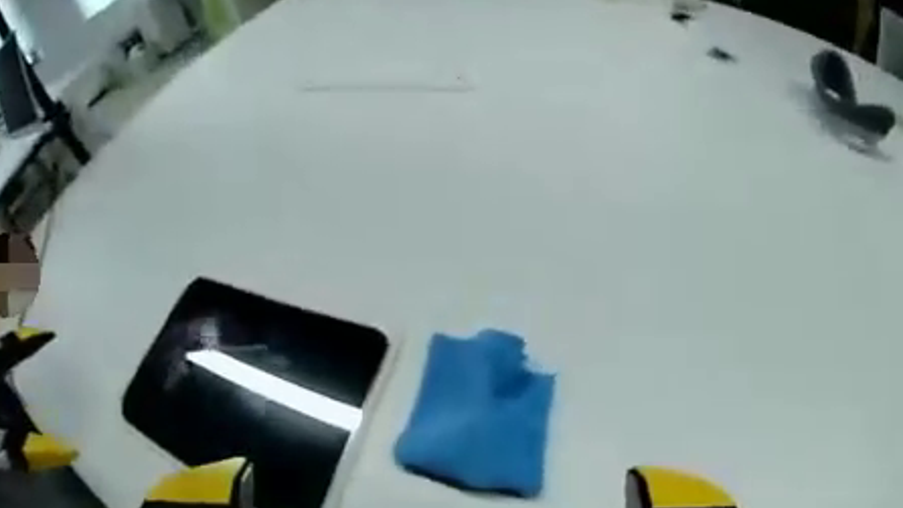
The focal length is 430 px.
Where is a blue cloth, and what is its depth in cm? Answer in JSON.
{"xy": [480, 415], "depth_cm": 24.8}
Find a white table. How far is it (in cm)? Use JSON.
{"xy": [598, 173], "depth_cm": 37.9}
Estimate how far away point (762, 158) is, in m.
0.361
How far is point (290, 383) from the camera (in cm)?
30.0
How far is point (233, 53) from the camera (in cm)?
78.0
